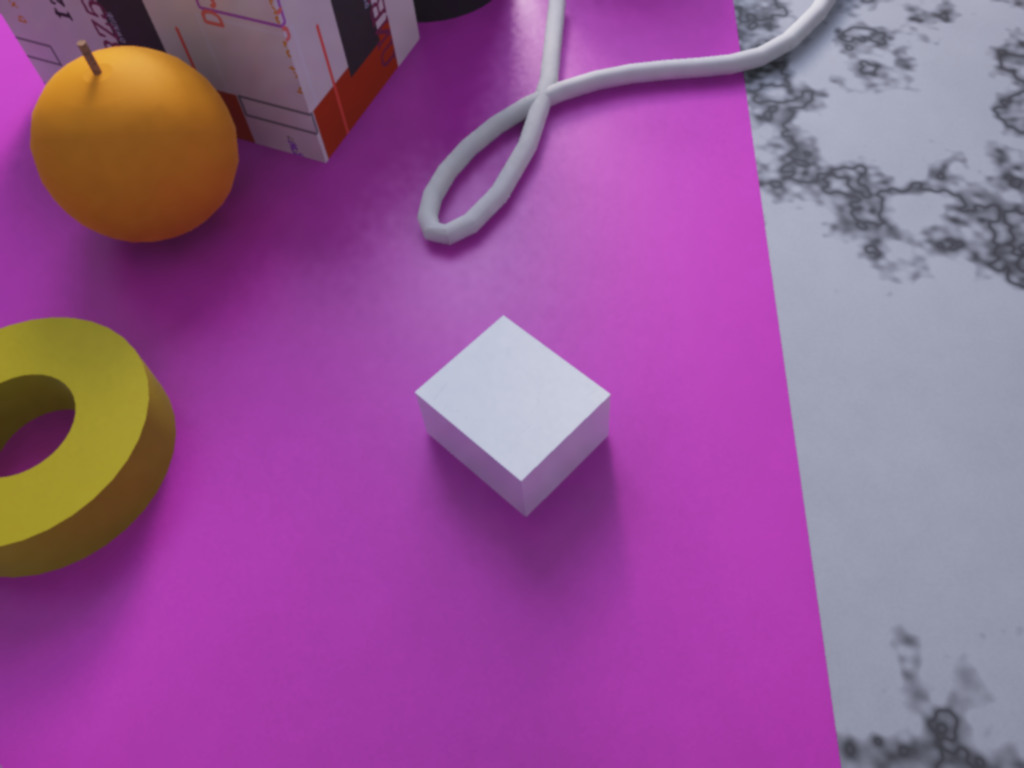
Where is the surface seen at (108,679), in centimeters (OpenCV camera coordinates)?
(-9.9, 7.2, 21.7)

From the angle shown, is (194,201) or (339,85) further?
(339,85)

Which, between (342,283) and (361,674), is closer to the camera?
(361,674)

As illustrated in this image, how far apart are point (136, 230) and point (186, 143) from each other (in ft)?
0.105

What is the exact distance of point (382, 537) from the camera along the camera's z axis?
23.3cm

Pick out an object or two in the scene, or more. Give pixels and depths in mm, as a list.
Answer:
- block [515,414]: 225 mm

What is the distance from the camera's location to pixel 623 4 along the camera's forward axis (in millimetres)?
348

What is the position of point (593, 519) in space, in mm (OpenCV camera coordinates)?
(21, 35, 231)

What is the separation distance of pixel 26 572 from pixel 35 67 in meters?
0.207

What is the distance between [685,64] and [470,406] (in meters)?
0.165

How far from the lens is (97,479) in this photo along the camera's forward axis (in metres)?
0.226

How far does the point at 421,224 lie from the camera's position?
28.5 centimetres

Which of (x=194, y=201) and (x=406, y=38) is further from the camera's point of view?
(x=406, y=38)

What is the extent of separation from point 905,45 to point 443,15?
0.174 meters

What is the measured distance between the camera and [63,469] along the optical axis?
229mm

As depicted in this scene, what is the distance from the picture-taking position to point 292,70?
0.278 metres

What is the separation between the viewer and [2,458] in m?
0.254

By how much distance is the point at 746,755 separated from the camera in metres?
0.198
